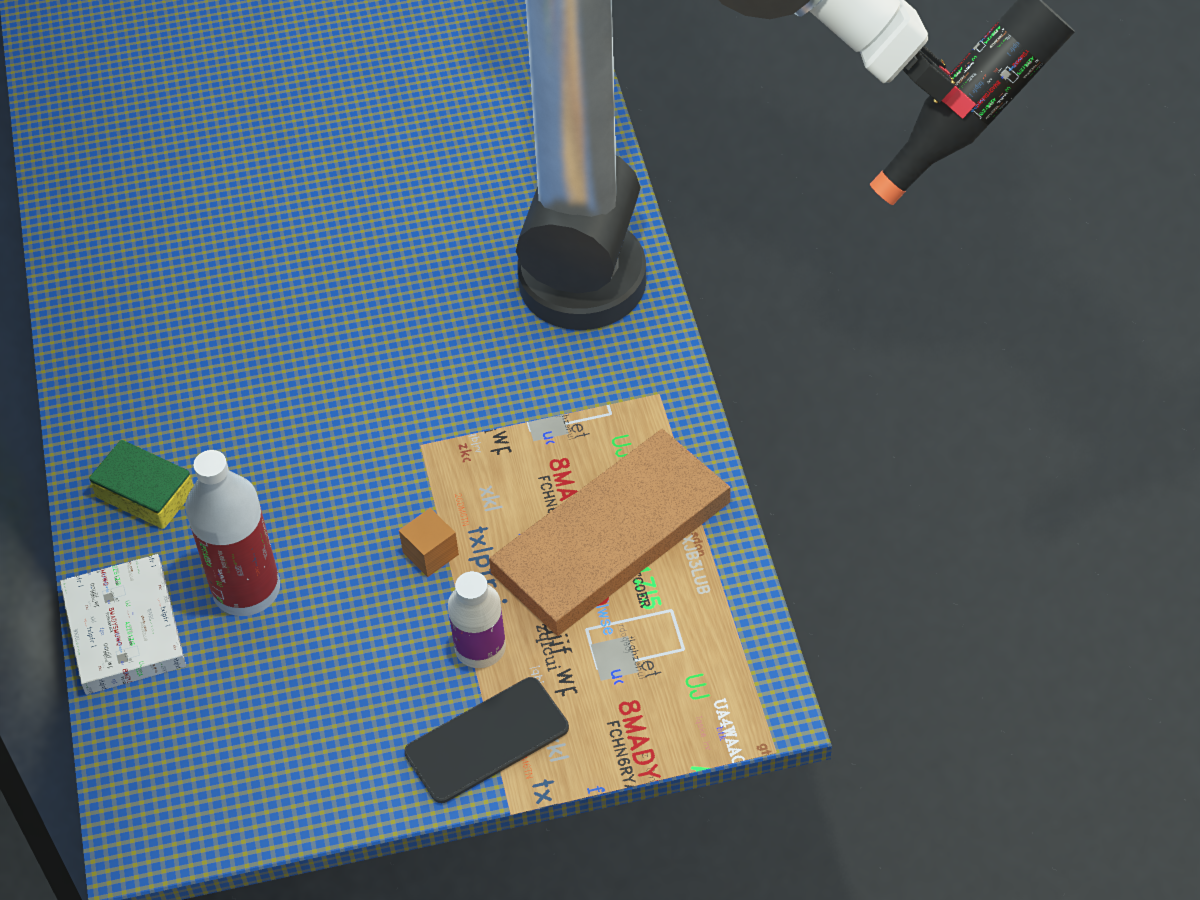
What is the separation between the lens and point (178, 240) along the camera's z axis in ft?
8.501

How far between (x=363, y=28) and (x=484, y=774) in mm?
1031

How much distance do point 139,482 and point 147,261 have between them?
331 millimetres

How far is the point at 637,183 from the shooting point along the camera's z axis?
2.463 m

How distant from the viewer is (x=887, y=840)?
2.928 m

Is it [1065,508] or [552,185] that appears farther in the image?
[1065,508]

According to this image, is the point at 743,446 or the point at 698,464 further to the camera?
the point at 743,446

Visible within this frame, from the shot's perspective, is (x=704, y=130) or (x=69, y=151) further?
(x=704, y=130)

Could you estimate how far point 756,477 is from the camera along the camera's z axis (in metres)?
3.267

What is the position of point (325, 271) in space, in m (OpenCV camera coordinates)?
(-0.303, -0.197, 2.557)

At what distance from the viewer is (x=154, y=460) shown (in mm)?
2368

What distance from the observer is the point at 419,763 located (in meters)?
2.180

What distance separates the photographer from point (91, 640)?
2.257 m

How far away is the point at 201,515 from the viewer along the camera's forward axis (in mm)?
2171

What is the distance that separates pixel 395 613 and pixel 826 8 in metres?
0.719

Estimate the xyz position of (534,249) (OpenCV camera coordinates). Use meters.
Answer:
(-0.068, -0.209, 2.417)

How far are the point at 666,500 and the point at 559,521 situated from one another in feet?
0.360
